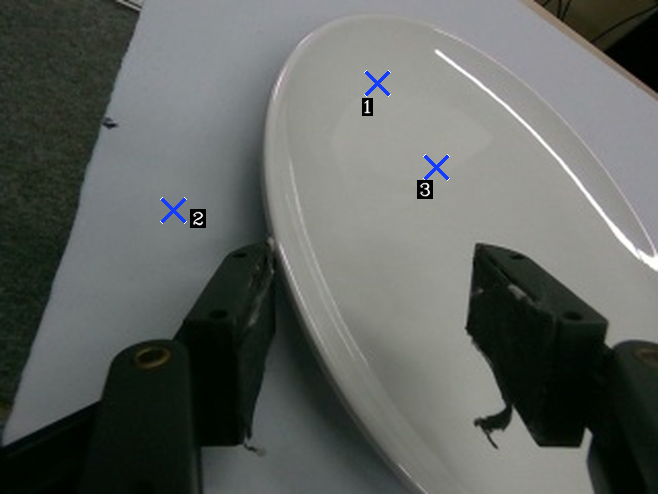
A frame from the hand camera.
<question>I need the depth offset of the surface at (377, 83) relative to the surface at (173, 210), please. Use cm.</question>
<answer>6.7 cm behind.</answer>
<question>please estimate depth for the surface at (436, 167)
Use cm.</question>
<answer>Estimated at 17.6 cm.</answer>
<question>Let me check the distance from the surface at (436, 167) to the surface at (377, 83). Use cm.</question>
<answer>They're about 4.1 cm apart.</answer>
